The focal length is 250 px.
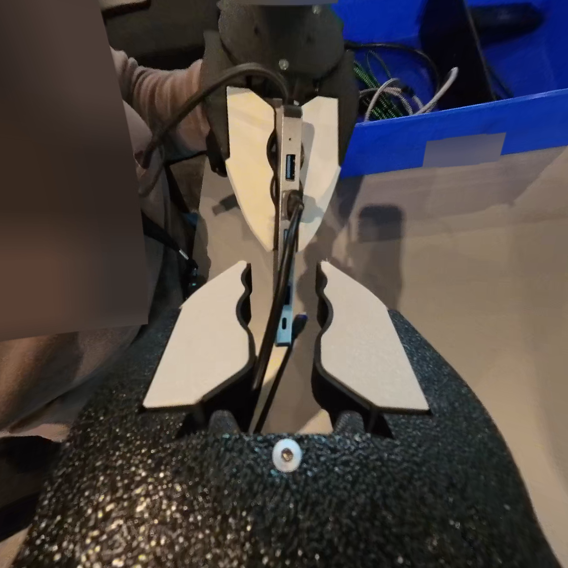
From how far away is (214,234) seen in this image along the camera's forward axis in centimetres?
32.4

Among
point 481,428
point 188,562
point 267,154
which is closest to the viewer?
point 188,562

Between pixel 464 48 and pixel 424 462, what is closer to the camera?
pixel 424 462

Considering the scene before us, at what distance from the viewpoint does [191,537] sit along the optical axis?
40 millimetres

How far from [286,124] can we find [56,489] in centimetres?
14.5

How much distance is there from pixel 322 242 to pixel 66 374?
0.900 feet

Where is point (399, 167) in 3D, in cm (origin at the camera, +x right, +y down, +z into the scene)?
(13.9, -14.0, 29.9)

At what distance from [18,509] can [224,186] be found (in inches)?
18.73

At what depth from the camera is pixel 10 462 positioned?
31.6 cm

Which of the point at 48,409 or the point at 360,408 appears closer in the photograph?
the point at 360,408

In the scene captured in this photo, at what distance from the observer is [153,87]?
264 mm

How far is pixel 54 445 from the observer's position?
0.348 meters

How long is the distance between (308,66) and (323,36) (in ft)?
0.071

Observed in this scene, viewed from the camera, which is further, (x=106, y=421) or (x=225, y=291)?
(x=225, y=291)

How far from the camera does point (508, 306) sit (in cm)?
27.3

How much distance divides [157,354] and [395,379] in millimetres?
70

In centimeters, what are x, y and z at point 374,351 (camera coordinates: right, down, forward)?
(2.8, 2.1, 7.7)

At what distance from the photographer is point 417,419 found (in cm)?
6.0

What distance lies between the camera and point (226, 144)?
137 mm

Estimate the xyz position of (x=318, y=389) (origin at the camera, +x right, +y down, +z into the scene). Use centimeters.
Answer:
(1.1, 3.2, 7.6)

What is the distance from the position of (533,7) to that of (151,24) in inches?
26.04

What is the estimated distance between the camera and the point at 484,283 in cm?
27.9

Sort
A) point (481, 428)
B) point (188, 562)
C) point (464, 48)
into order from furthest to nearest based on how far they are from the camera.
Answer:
point (464, 48), point (481, 428), point (188, 562)
